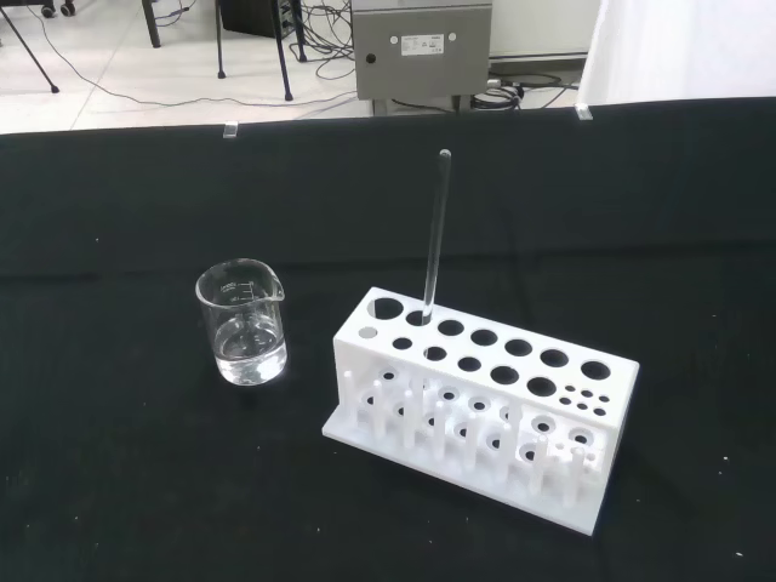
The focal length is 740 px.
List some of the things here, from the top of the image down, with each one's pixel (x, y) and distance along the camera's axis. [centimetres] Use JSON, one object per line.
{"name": "gray metal box", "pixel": [405, 49], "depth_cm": 242.1}
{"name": "glass stirring rod", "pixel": [444, 159], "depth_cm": 50.0}
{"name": "glass beaker", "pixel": [240, 298], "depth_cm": 68.5}
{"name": "white test tube rack", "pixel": [531, 422], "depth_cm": 54.8}

